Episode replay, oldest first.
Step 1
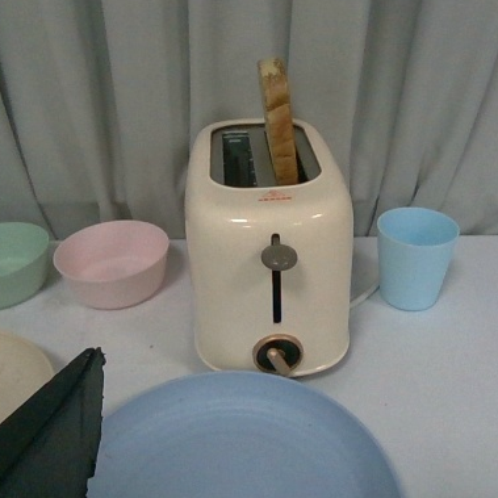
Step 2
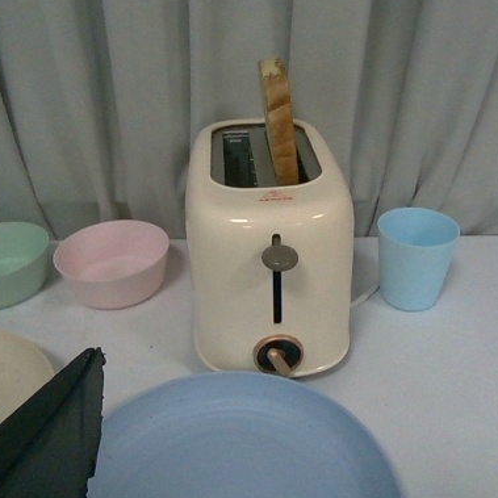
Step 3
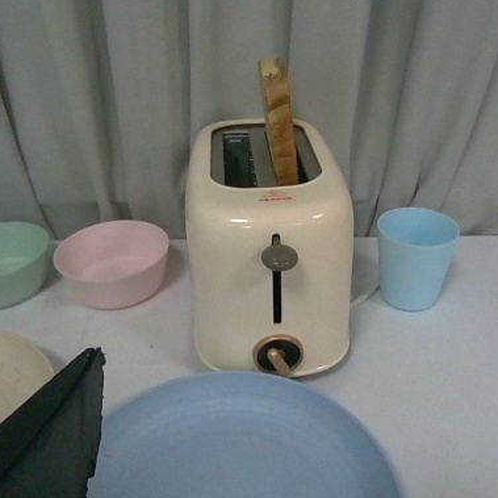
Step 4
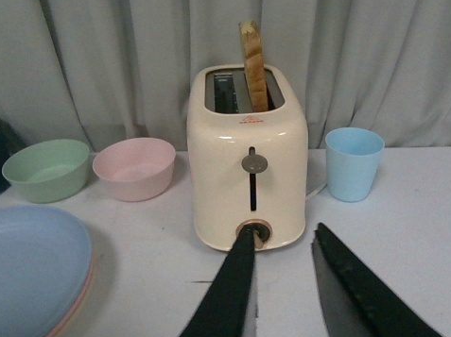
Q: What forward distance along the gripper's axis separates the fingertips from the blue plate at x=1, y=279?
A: roughly 20.1 cm
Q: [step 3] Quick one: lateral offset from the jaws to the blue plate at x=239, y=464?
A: 1.9 cm to the left
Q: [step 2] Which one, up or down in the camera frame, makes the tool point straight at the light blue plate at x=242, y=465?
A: down
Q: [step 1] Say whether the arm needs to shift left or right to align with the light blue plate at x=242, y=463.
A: left
